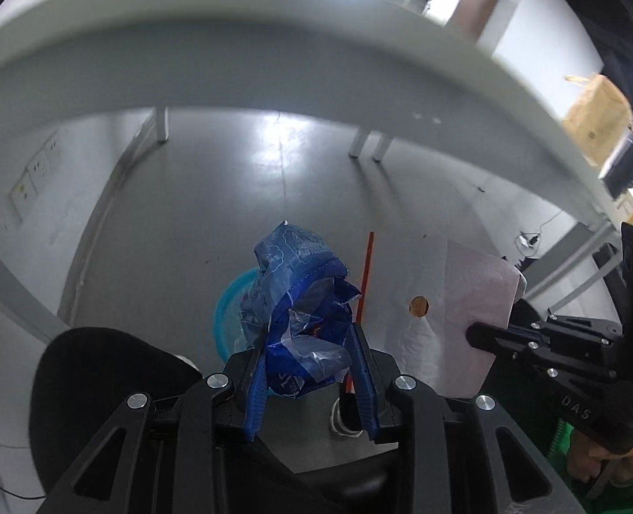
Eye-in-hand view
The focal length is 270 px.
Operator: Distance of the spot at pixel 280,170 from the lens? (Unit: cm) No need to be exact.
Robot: 117
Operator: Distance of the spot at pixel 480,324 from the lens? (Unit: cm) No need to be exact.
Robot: 15
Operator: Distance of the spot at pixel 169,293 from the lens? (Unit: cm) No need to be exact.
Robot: 70
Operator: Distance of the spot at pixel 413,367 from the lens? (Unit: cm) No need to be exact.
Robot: 16
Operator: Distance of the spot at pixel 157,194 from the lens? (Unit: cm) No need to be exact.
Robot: 90
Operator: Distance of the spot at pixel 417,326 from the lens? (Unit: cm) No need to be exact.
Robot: 18
